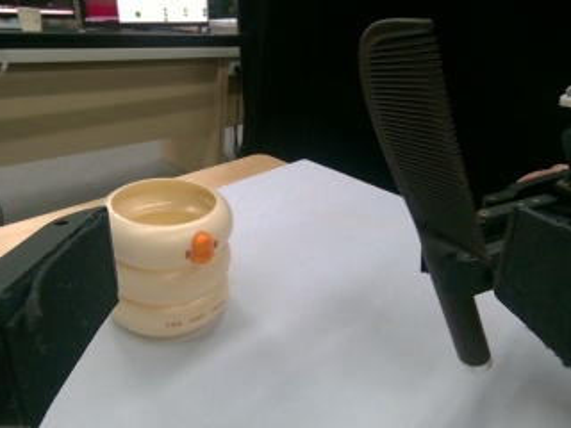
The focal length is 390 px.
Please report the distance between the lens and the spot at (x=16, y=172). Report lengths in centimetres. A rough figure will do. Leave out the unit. 202
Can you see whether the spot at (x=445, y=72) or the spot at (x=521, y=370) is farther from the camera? spot at (x=445, y=72)
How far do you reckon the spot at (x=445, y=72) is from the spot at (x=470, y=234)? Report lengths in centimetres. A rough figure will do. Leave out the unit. 111
